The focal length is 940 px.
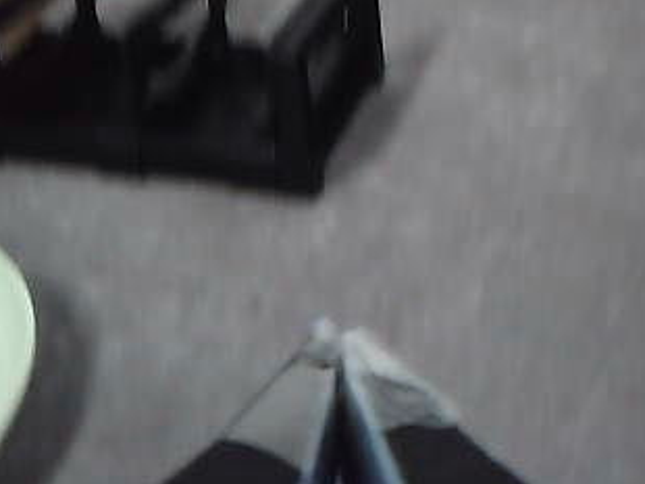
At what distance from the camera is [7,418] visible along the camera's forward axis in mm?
310

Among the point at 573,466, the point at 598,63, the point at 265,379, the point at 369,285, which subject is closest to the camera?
the point at 573,466

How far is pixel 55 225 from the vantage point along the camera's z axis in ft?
1.396

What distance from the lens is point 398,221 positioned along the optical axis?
1.319ft

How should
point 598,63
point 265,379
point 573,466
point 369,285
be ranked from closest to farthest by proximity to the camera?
point 573,466, point 265,379, point 369,285, point 598,63

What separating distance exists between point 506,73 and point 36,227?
24.8cm

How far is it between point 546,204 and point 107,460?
20.5 centimetres

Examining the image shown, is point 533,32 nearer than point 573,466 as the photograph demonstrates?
No

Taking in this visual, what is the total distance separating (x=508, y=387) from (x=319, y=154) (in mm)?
150

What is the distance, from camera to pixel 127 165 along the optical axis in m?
0.444

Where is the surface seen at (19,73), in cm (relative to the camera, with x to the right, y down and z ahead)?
(-15.8, -8.9, 49.0)

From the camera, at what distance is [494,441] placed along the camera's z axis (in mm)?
307

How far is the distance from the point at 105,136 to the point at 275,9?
0.175m

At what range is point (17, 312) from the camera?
35.2 centimetres

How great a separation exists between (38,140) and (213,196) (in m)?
0.095

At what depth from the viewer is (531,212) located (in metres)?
0.395

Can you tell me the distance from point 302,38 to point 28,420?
7.09 inches

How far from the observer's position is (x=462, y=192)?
41.3 cm

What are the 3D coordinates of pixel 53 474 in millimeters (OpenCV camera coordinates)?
(-88, 76, 317)

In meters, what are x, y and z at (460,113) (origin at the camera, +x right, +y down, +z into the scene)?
(0.069, -0.064, 0.462)

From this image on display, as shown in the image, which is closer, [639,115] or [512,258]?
[512,258]

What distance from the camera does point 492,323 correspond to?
348 millimetres

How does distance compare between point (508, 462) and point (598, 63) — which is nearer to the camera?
point (508, 462)
